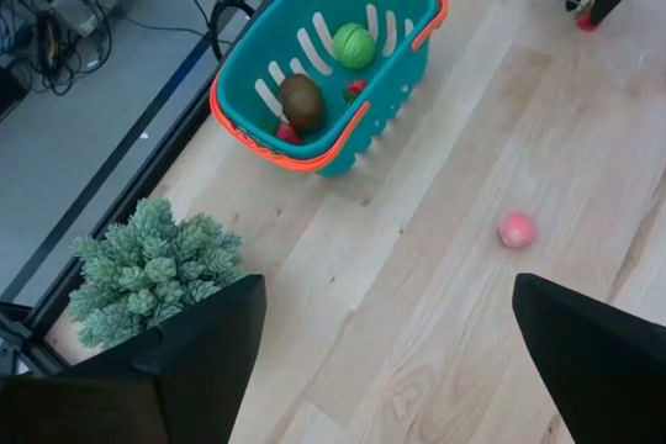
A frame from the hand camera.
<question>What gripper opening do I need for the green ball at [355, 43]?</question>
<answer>Around 5.1 cm across.</answer>
